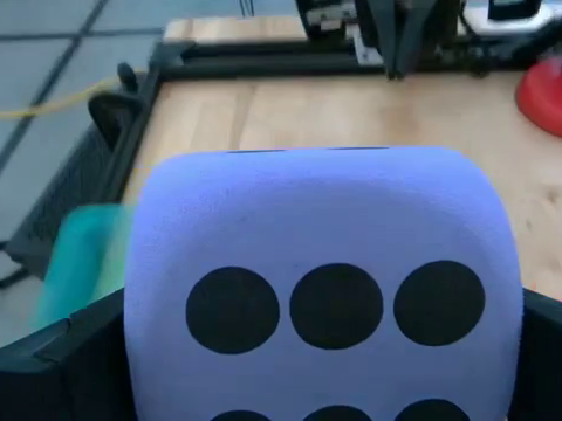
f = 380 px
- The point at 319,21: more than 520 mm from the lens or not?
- no
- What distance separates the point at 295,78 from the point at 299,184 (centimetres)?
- ~47.5 cm
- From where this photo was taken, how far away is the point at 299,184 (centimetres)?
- ~6.6 cm
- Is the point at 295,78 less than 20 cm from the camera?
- no
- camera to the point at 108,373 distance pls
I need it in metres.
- ~0.071 m
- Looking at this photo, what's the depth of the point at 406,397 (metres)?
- ~0.070 m
